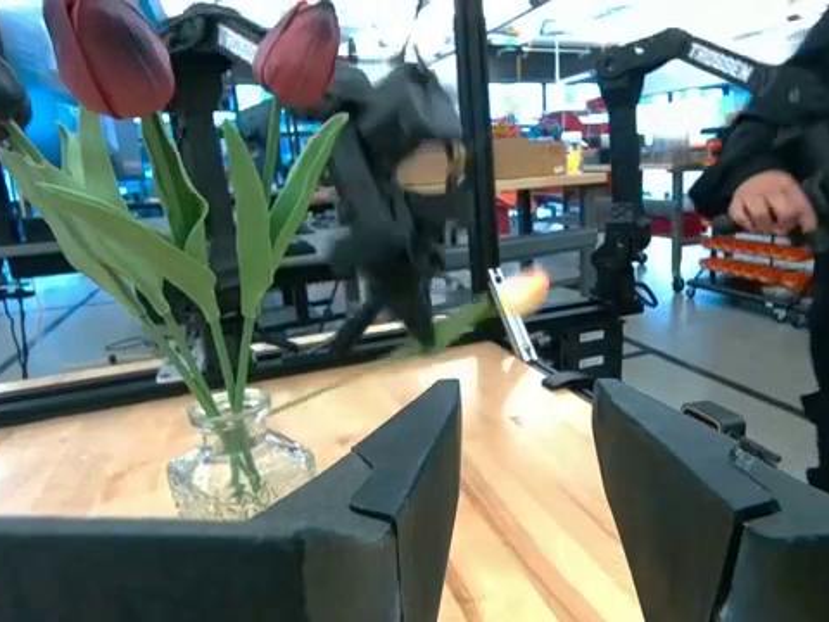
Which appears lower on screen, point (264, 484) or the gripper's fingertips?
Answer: point (264, 484)
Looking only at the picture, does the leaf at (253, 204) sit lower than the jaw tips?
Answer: no
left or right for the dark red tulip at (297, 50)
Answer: left
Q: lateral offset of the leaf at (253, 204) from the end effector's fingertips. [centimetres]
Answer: left 11.7 cm
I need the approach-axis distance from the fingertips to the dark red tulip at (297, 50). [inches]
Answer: approximately 6.9 in
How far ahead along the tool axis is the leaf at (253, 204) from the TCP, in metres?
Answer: approximately 0.169 m
